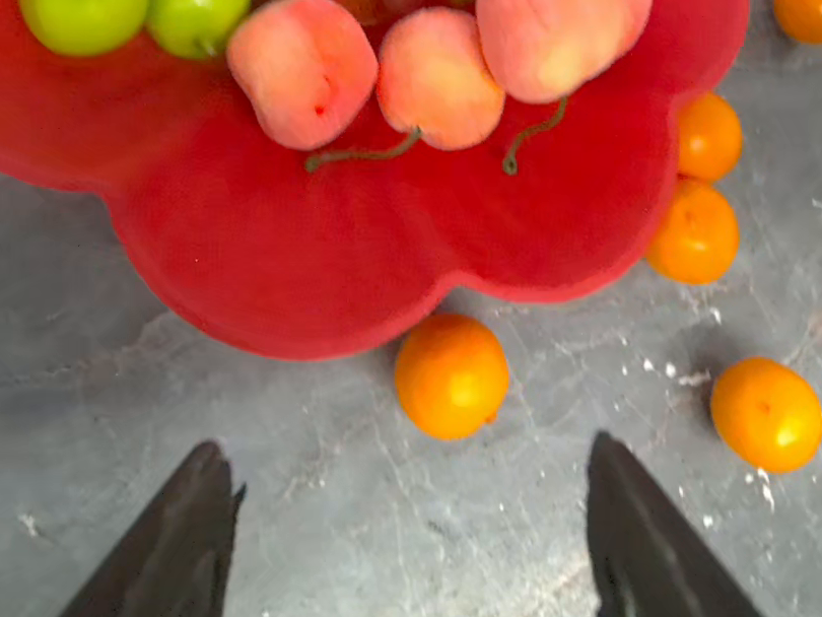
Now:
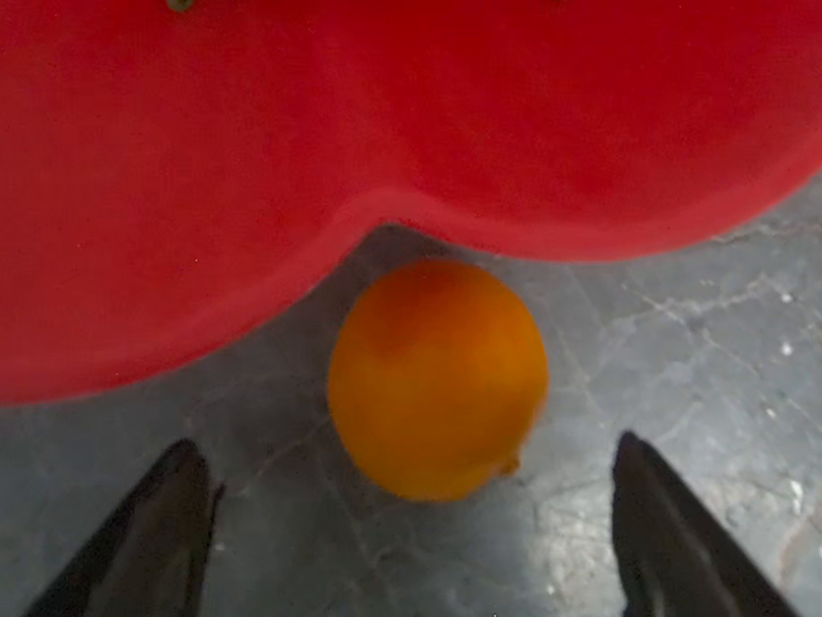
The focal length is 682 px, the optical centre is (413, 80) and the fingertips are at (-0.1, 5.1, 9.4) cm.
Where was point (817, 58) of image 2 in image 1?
[629, 215]
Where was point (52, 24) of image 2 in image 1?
[258, 180]
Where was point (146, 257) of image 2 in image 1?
[348, 298]
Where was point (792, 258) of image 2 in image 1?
[627, 320]
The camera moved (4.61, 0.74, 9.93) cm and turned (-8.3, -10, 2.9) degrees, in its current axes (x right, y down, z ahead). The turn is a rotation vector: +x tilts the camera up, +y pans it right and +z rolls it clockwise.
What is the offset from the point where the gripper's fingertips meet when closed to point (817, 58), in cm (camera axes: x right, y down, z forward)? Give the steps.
In image 1: (629, 215)
Lens distortion: small, but non-square pixels can throw off triangulation
Estimated depth: about 8.6 cm
Right of the camera = (x - centre x) * depth / focal length = (817 - 413) * 8.6 / 682 = 5.1 cm
Down from the camera = (y - centre y) * depth / focal length = (58 - 80) * 8.6 / 682 = -0.3 cm
From the fingertips = (right, down, depth) - fingertips = (5.1, -0.3, 8.6) - (-0.1, 5.1, 9.4) = (5.2, -5.4, -0.8) cm
Is that point where the fingertips would close? no
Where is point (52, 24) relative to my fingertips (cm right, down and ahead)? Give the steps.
In image 1: (258, 180)
Lens distortion: small
Corrected for the turn = (258, 180) rotated by (8.3, 10, -2.9) degrees = (383, 84)
Shift in x = 383 - 52 = 331 px
Pixels from centre = 383 - 413 = -30 px
Depth = (focal length * move right - pixels from centre * move ahead) / shift = (682 * 4.61 - (-30) * 9.93) / 331 = (3144.02 - (-297.9)) / 331 = 3441.92 / 331 = 10.4 cm
Right of the camera = (x - centre x) * depth / focal length = (52 - 413) * 10.4 / 682 = -5.5 cm
Down from the camera = (y - centre y) * depth / focal length = (24 - 80) * 10.4 / 682 = -0.9 cm
From the fingertips = (right, down, depth) - fingertips = (-5.5, -0.9, 10.4) - (-0.1, 5.1, 9.4) = (-5.4, -6.0, 1.0) cm
Is that point where the fingertips would close? no
